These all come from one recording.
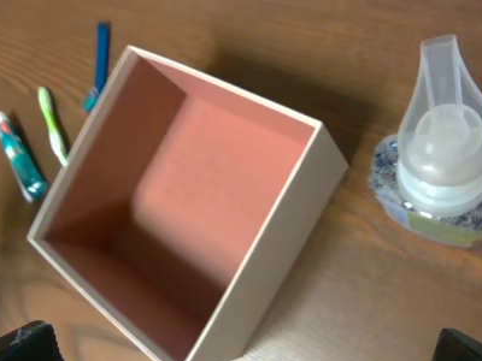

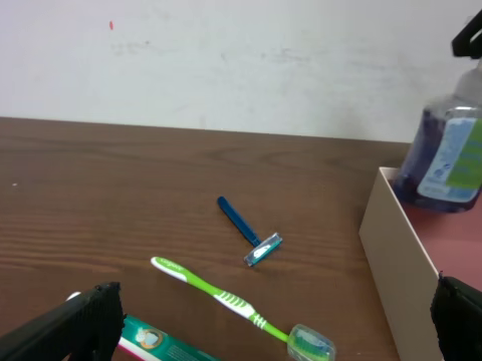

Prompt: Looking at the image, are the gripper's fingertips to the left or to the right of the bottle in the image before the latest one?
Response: left

